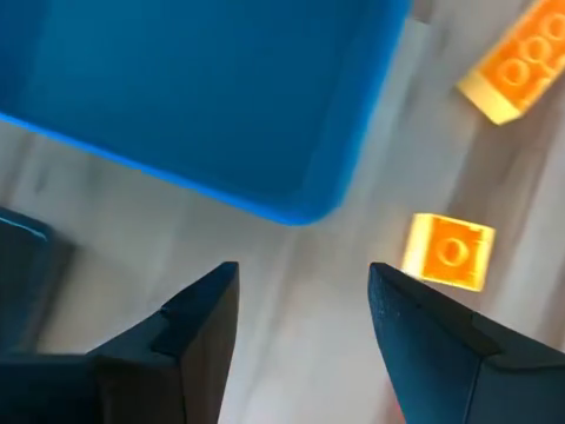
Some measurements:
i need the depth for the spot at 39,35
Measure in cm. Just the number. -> 20.1
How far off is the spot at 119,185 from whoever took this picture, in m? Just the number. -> 0.203
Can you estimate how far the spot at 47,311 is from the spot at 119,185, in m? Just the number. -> 0.077
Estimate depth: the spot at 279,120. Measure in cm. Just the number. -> 20.8
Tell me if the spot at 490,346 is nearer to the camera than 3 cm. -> No
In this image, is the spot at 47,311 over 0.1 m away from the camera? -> Yes
